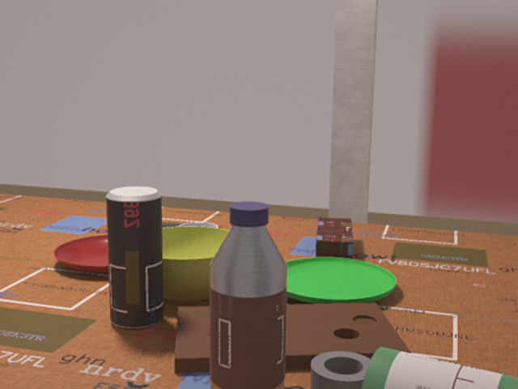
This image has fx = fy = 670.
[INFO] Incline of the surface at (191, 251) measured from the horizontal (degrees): 61
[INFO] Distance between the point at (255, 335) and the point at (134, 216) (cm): 19
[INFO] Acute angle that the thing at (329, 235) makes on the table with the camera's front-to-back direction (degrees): 6
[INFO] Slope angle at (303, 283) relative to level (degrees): 0
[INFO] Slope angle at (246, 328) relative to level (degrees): 90
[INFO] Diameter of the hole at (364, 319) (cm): 2
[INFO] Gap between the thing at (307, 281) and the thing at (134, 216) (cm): 13
